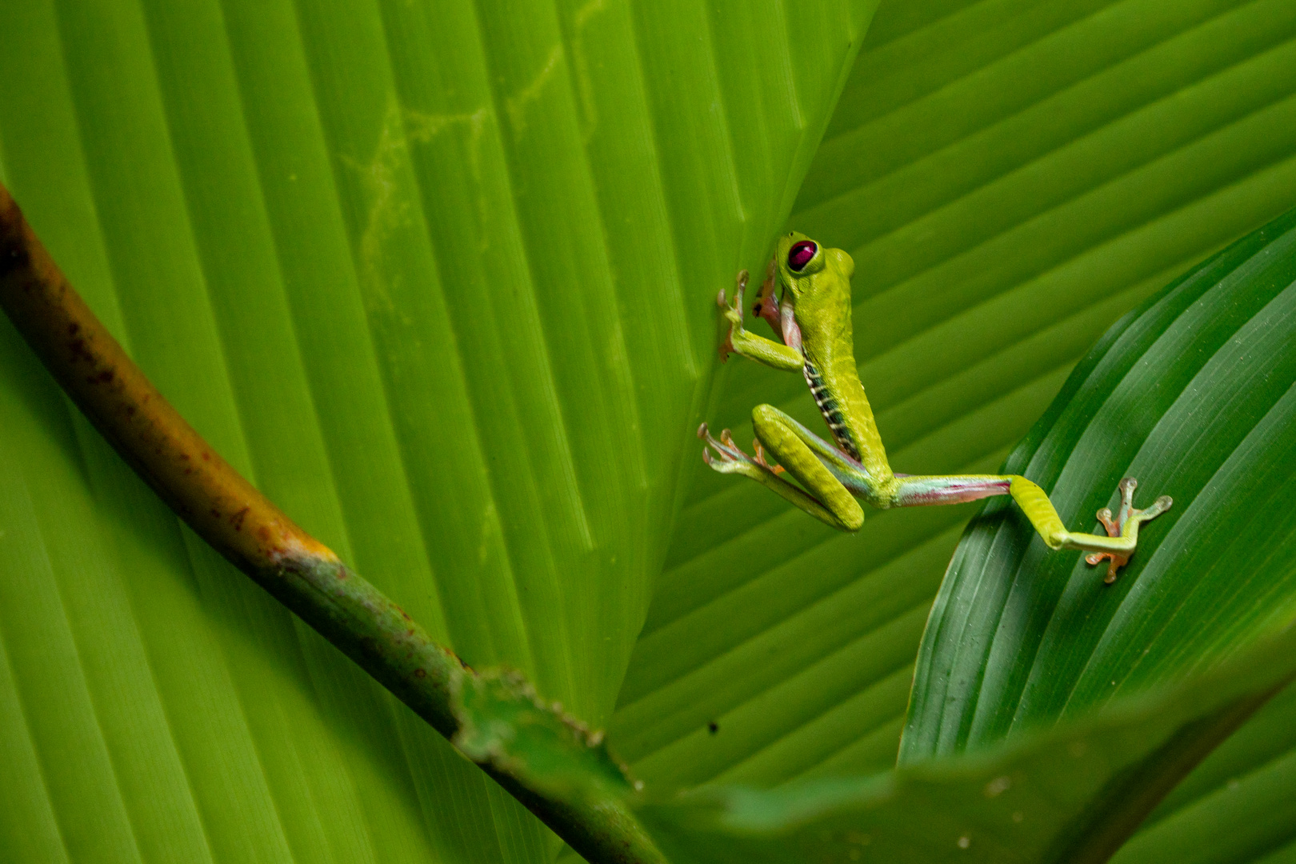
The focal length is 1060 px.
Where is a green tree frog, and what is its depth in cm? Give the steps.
Pixel: (853, 418)
Edges: (717, 302), (1110, 582)
Size in the image = sqrt((1110 - 717)^2 + (582 - 302)^2) = 483 px
Physical size ≈ 8.8 cm
Depth = focal length * physical size / size in the image = 1060 * 8.8 / 483 = 19.3 cm
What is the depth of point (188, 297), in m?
0.139
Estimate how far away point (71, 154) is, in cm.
13.4
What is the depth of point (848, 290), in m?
0.195
